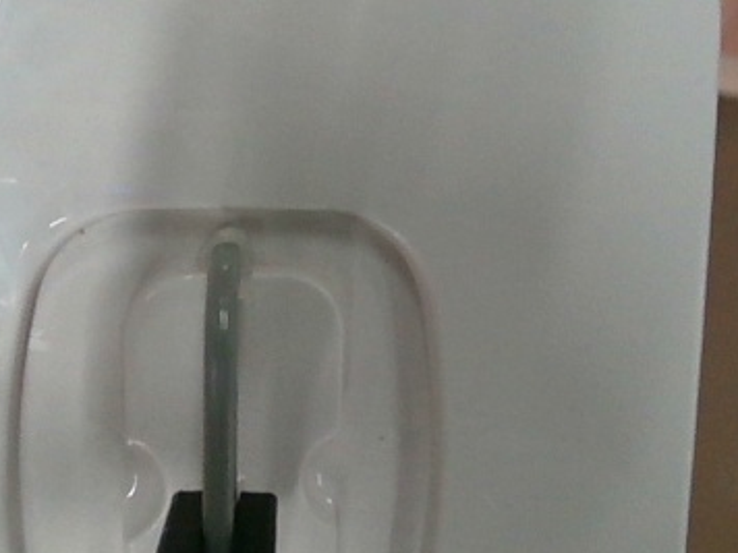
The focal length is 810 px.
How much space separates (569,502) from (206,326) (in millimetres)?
98

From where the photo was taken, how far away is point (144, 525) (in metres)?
0.18

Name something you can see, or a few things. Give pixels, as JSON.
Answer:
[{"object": "thin clear handle", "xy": [222, 355]}]

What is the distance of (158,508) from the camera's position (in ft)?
0.61

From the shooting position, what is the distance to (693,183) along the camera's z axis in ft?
0.64

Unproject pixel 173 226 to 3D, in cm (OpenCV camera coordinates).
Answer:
(-4.4, -1.1, 17.5)

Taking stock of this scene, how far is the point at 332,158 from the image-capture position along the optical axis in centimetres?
18.1

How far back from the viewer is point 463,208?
19.0 cm

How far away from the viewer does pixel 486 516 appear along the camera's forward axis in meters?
0.20

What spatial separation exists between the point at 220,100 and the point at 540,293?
8.7 cm

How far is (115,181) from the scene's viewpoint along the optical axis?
0.17m

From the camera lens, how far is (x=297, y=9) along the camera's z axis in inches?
6.73

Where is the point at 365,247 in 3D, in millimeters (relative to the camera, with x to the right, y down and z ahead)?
(-1, -7, 188)

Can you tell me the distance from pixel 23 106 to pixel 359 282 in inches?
3.33

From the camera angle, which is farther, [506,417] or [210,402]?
[506,417]
